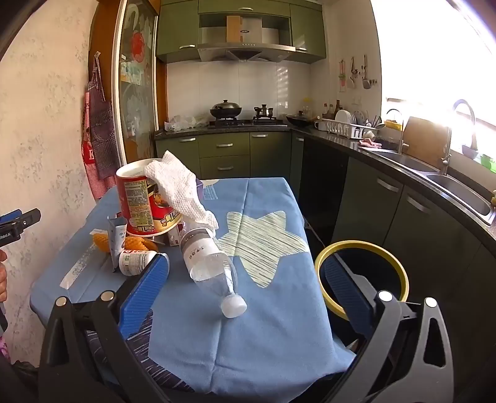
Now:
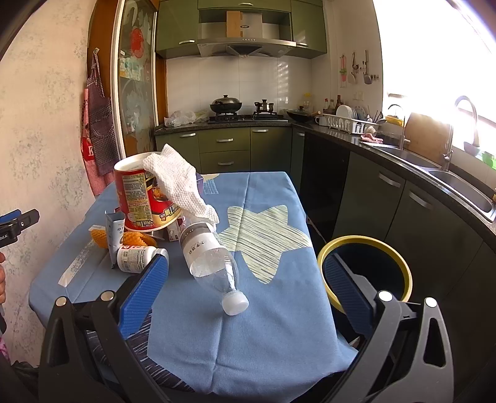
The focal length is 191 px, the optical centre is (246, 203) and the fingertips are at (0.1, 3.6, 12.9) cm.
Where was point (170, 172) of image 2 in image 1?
[170, 179]
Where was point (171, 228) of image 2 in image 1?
[172, 234]
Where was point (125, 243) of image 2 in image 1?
[126, 247]
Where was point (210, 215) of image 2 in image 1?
[210, 221]
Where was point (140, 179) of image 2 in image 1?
[142, 186]
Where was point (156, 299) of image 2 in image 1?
[156, 300]
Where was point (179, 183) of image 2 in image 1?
[180, 189]
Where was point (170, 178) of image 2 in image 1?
[171, 184]
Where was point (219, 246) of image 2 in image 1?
[219, 252]
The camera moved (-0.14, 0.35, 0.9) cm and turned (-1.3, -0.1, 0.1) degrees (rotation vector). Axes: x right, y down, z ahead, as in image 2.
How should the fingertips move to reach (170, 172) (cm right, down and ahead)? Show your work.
Match in image 1: (170, 179)
Lens distortion: small
Without the rotation = (170, 179) rotated by (1.3, 0.1, -0.1) degrees = (170, 175)
Disparity in y = 175 - 172 = 3 px, too small to triangulate
Estimated depth ≈ 29.0 cm
Right of the camera ≈ -12.4 cm
Down from the camera ≈ -5.1 cm
From the fingertips = (right, down, depth) - fingertips = (-12.4, -5.1, 29.0) - (0.1, 3.6, 12.9) = (-12.5, -8.7, 16.1) cm
Between the fingers? no
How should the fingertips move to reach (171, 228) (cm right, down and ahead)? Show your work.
Match in image 1: (172, 234)
Lens distortion: small
Without the rotation = (172, 234) rotated by (1.3, 0.1, -0.1) degrees = (173, 230)
Disparity in x = 173 - 171 = 2 px, too small to triangulate
Estimated depth ≈ 33.7 cm
Right of the camera ≈ -14.0 cm
Down from the camera ≈ 4.8 cm
From the fingertips = (right, down, depth) - fingertips = (-14.0, 4.8, 33.7) - (0.1, 3.6, 12.9) = (-14.1, 1.2, 20.8) cm
Between the fingers? no
